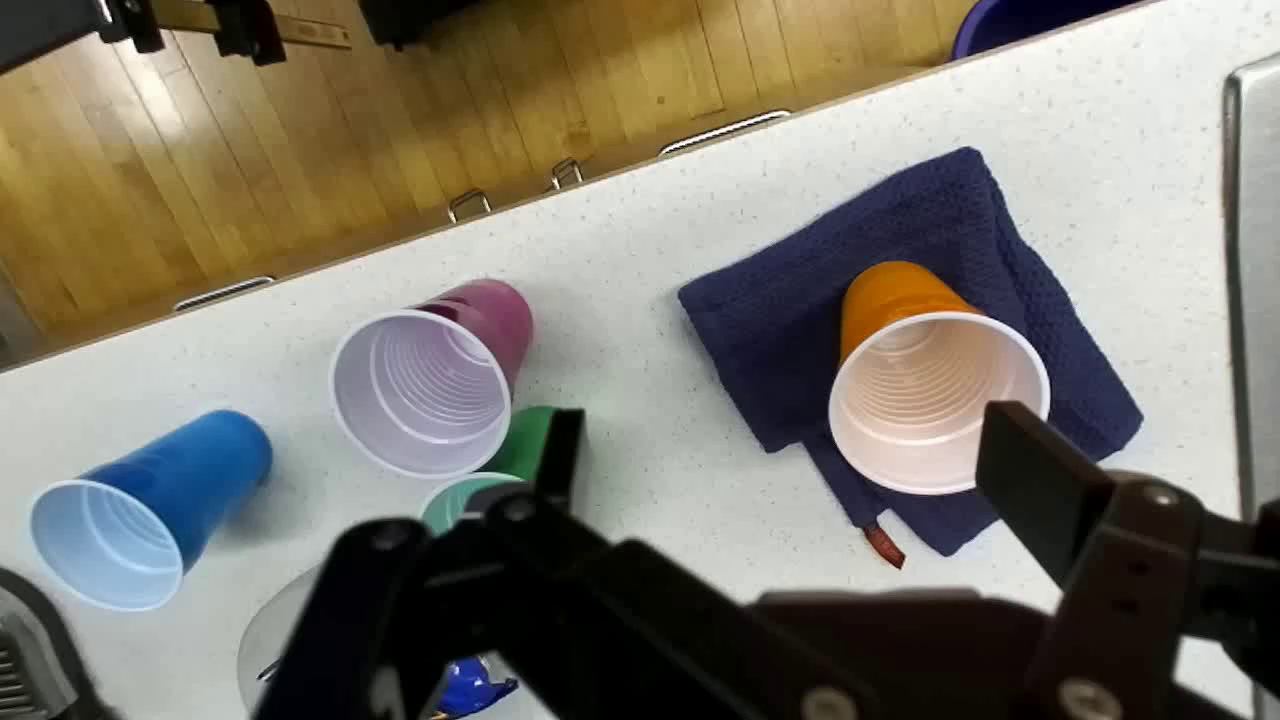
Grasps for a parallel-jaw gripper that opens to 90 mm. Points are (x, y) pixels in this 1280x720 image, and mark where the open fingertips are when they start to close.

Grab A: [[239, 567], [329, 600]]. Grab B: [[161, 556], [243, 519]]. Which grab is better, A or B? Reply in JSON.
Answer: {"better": "B", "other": "misses"}

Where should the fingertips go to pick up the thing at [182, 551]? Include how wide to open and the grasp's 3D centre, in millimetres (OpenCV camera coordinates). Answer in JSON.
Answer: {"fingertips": [[116, 439], [222, 554]], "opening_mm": 89, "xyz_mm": [-277, 81, 429]}

